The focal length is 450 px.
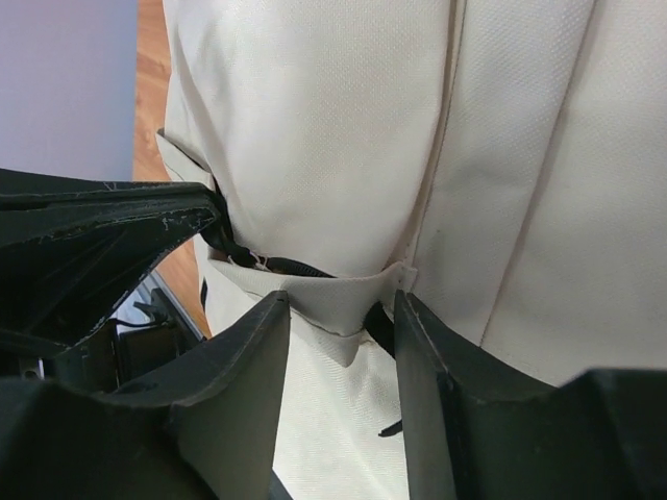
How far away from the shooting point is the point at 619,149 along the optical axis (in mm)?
108

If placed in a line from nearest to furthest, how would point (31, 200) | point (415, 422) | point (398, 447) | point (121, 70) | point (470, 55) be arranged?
1. point (415, 422)
2. point (470, 55)
3. point (31, 200)
4. point (398, 447)
5. point (121, 70)

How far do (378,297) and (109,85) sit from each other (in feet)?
2.116

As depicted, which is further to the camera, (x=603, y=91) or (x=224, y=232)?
(x=224, y=232)

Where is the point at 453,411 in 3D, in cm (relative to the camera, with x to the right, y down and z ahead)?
(1.7, 2.2, 6.2)

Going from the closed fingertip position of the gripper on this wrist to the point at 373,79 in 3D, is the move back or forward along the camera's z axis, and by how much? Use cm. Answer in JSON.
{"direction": "back", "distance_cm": 1.9}

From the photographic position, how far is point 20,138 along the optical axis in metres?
0.606

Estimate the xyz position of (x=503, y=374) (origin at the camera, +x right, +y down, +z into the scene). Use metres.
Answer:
(0.030, 0.022, 0.078)

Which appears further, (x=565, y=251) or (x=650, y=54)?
(x=565, y=251)

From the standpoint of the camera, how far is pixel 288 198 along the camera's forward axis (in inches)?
6.30

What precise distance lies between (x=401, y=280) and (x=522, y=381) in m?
0.076

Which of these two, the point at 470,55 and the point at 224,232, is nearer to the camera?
the point at 470,55

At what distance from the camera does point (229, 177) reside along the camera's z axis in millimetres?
180

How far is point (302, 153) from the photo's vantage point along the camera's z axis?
151 millimetres

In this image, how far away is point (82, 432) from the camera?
0.128 ft

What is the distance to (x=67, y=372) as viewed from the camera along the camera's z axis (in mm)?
430

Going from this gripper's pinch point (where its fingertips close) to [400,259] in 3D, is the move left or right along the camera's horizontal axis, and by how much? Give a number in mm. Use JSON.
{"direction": "right", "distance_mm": 26}

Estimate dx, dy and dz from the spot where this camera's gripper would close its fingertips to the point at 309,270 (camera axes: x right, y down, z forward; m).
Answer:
(-0.005, -0.010, 0.008)

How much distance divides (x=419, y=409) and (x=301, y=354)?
0.137m

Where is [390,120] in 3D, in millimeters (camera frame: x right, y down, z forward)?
(17, -39, 133)

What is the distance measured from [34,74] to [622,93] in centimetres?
69.3

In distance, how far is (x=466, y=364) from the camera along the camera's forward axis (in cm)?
8.5

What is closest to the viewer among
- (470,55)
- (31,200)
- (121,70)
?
(470,55)

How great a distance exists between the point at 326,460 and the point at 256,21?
0.208m

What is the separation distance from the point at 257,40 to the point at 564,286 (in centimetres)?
12.6

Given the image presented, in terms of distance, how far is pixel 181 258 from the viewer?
1.721 ft

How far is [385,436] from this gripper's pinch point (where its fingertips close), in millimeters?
78
